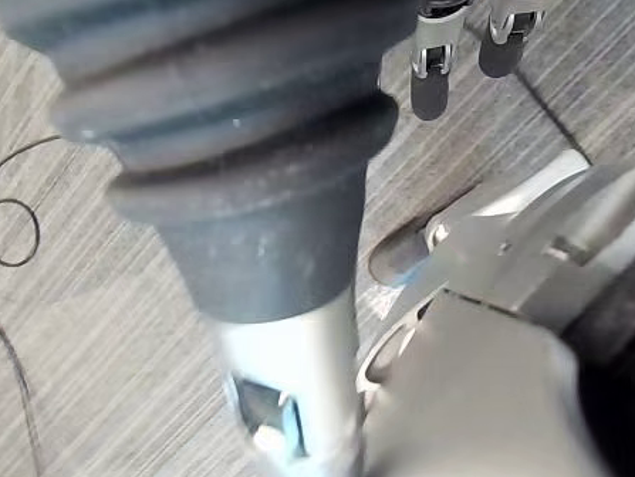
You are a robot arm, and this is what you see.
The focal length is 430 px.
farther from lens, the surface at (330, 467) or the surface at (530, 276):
surface at (530, 276)
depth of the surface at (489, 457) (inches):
3.0
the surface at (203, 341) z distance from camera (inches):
25.7
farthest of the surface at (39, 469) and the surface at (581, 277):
surface at (39, 469)
